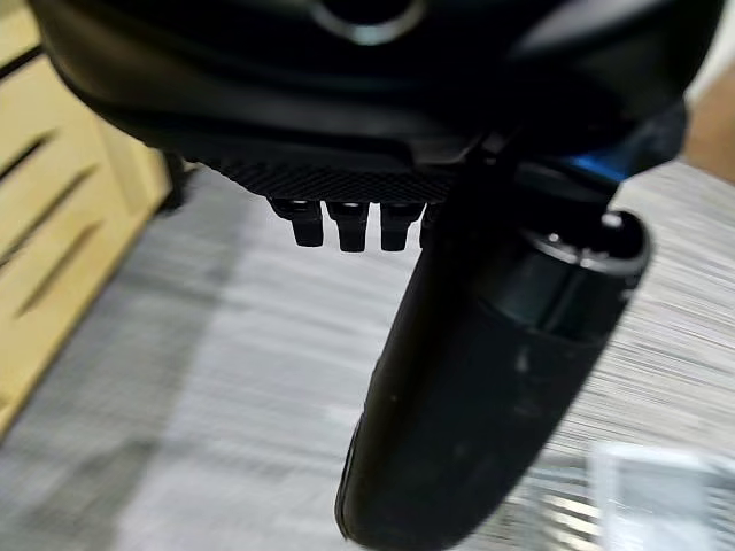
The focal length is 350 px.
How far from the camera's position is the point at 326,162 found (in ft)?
0.198

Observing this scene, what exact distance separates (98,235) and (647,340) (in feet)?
4.856

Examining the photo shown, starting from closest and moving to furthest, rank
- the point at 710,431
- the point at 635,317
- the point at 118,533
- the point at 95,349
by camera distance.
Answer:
the point at 118,533, the point at 95,349, the point at 710,431, the point at 635,317

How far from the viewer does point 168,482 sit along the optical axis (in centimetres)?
57.9

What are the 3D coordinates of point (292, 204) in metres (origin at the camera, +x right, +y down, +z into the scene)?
(-0.033, -0.030, 0.127)

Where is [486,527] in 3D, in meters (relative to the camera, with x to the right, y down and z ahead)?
(0.200, 0.469, 0.682)

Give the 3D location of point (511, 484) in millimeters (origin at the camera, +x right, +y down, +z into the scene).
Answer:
(26, 41, 72)

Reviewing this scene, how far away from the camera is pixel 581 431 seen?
867mm

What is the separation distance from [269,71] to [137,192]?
0.813m

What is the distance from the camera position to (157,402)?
2.097ft

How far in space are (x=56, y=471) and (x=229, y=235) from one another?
0.567m

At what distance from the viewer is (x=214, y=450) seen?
62.4 centimetres

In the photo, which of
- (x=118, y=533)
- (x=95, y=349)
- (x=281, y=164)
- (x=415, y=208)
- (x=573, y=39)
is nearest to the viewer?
(x=573, y=39)

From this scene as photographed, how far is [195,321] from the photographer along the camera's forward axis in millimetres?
748

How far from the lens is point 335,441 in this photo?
2.269ft

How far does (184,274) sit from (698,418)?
4.727 ft

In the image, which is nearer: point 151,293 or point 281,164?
point 281,164

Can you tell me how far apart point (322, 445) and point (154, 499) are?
0.913 ft

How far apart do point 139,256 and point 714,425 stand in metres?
1.603

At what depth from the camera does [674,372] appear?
1088mm

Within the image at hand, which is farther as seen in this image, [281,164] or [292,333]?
[292,333]

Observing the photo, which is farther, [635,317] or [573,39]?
[635,317]

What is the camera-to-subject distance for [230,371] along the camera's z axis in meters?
0.711
